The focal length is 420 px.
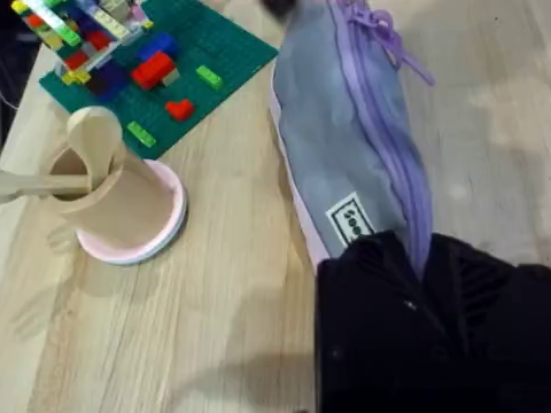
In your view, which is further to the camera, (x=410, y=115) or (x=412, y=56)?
(x=412, y=56)

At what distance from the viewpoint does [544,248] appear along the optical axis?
246 millimetres

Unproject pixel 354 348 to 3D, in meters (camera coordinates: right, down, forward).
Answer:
(0.021, 0.038, 0.110)

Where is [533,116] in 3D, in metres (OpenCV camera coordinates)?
(0.185, -0.065, 0.288)

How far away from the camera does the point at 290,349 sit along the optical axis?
0.828 feet

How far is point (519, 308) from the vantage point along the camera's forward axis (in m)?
0.118

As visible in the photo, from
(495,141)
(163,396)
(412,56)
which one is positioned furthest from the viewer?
(412,56)

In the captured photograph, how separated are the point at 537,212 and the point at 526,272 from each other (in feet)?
0.499

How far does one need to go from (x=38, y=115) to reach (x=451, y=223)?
1.180 ft

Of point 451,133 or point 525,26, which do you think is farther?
point 525,26

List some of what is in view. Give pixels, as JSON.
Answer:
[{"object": "pull cords", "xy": [385, 33]}]

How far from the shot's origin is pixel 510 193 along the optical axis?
26.6 cm

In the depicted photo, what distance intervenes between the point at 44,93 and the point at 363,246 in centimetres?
36.5

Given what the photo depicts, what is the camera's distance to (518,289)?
125 mm

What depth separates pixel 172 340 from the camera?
27.1cm

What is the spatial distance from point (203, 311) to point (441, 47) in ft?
0.899

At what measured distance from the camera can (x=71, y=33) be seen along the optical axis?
0.285 m

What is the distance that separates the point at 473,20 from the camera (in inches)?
13.32
